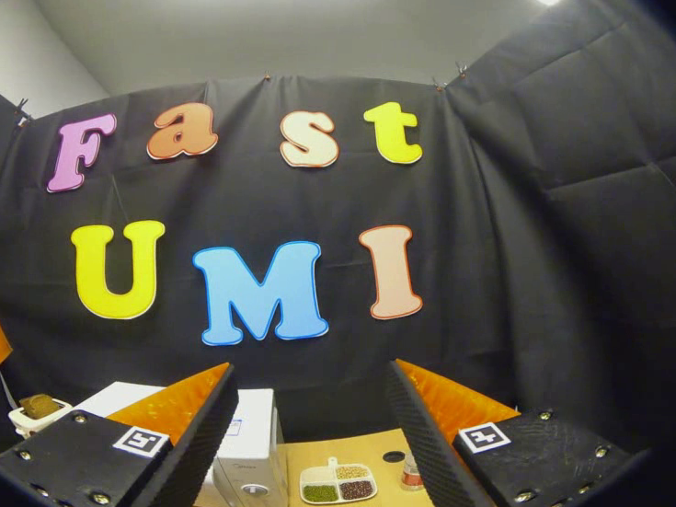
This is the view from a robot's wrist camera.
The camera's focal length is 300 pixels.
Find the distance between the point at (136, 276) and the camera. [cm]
64.7 centimetres.

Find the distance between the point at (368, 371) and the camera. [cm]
77.7 centimetres.

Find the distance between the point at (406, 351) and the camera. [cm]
80.8 centimetres.

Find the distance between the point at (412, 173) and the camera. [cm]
90.6 centimetres.

